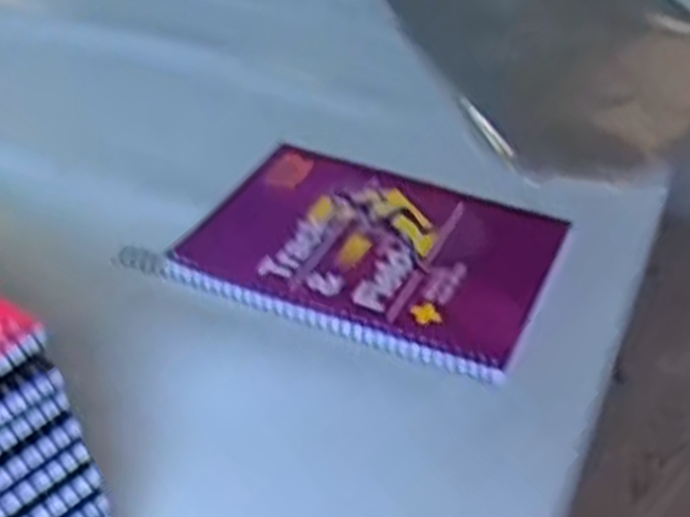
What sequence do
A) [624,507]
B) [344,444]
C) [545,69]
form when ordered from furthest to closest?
[624,507] > [545,69] > [344,444]

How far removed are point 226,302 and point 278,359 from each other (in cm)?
5.2

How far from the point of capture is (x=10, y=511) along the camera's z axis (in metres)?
0.349

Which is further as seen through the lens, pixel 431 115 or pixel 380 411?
pixel 431 115

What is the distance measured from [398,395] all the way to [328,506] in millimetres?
69

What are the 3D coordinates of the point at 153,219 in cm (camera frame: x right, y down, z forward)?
(-11.2, -2.3, 59.7)

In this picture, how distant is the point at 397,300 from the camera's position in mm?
545

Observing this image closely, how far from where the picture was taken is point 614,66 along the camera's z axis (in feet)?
3.322

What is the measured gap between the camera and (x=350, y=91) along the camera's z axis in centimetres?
74.5

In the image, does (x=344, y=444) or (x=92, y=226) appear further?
(x=92, y=226)

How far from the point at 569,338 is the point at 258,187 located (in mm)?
211

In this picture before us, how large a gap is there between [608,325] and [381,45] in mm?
296

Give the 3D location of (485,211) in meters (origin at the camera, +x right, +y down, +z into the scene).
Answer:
(0.085, -0.028, 0.617)

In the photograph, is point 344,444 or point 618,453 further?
point 618,453

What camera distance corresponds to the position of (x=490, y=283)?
1.820ft

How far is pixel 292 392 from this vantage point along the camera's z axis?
490mm

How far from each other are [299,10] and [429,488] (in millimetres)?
450

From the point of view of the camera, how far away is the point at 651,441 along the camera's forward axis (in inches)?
49.36

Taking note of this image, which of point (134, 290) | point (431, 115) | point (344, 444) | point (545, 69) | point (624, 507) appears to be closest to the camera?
point (344, 444)

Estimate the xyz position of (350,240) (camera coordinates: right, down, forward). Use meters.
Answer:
(0.003, -0.010, 0.582)

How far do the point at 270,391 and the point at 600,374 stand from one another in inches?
6.94

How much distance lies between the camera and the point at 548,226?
603 millimetres

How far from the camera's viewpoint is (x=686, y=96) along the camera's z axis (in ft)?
3.139
